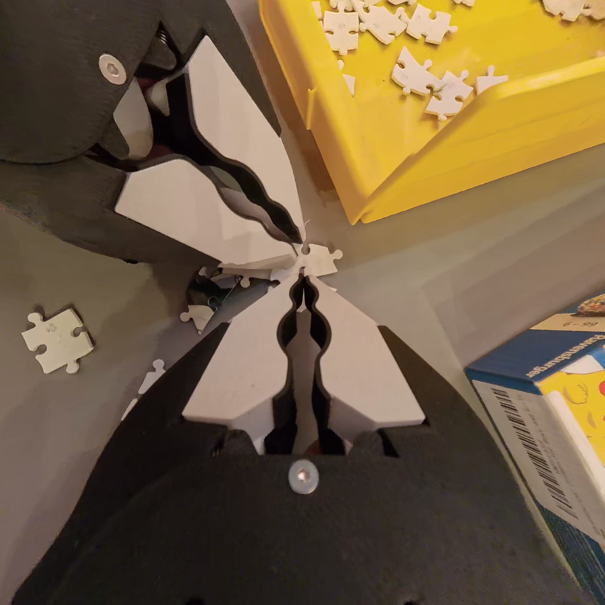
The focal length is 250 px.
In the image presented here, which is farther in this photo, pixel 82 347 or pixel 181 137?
pixel 82 347

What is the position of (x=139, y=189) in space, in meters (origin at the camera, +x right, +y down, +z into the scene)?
(-0.051, -0.036, 0.080)

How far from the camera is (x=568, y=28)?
0.644 ft

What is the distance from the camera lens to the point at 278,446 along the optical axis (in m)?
0.143

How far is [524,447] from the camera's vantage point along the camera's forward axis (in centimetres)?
13.6

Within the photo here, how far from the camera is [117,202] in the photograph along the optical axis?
77 millimetres

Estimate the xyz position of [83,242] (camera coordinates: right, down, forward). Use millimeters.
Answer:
(-64, -18, 74)

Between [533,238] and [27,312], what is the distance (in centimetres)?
31.9

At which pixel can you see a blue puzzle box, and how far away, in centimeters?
(523,425), 13.0 centimeters

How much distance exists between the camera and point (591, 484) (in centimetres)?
10.7

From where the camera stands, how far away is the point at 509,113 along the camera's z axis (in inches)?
3.02

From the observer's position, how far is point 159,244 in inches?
3.48

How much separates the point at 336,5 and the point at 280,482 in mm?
281

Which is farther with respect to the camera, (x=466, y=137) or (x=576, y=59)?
(x=576, y=59)

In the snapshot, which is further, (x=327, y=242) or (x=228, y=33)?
(x=327, y=242)

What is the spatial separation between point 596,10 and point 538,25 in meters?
0.048

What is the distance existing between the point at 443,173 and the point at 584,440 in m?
0.129

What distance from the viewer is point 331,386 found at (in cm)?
7.2

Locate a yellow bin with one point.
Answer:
[393,164]
